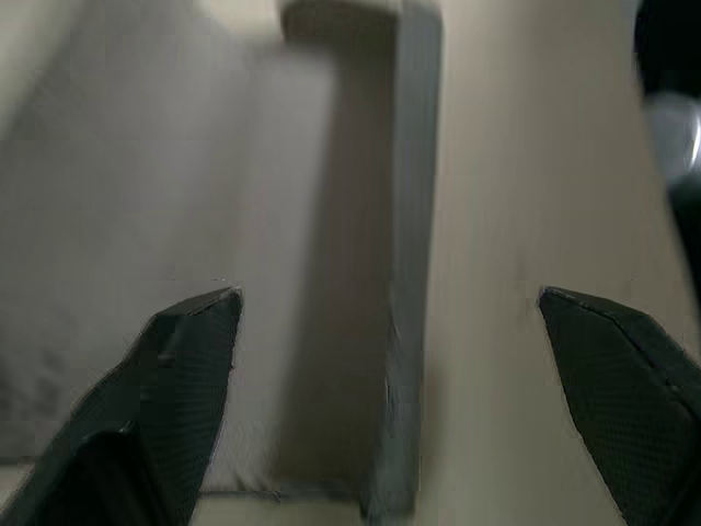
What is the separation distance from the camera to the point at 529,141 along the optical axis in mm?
155

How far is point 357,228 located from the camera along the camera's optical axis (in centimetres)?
13.5

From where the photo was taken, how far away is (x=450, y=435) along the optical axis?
0.109m

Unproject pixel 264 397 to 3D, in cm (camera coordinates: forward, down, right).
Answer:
(11.1, 3.4, -2.2)

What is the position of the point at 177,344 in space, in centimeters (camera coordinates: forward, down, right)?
(7.0, 1.3, -2.8)

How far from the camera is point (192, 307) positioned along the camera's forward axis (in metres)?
0.084

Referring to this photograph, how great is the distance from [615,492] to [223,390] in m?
0.074

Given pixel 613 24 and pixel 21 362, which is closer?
pixel 21 362

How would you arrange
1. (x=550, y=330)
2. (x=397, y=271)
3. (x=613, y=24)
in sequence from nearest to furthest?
(x=550, y=330)
(x=397, y=271)
(x=613, y=24)

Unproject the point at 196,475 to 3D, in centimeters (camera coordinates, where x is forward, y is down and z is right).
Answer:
(7.4, 3.6, -2.6)

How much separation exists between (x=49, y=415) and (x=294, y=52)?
137 mm

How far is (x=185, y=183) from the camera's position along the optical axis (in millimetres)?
135

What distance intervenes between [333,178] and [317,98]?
0.110 ft

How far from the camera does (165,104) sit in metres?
0.143

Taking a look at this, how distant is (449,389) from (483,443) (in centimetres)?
1.5

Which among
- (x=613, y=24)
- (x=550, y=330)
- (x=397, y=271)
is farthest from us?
(x=613, y=24)

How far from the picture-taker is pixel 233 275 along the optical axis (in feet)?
0.413

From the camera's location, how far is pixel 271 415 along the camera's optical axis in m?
0.109

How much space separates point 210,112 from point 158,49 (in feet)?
0.100

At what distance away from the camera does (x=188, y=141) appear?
0.141 meters

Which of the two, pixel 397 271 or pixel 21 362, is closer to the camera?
pixel 21 362

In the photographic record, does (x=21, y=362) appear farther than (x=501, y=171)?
No
